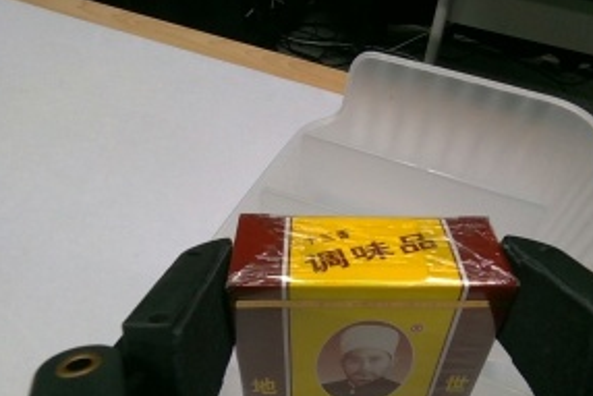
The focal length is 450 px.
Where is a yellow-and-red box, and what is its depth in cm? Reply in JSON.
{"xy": [374, 295], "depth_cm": 8.2}
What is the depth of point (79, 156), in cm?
29.9
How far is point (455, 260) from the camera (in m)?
0.087
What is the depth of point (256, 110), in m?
0.351
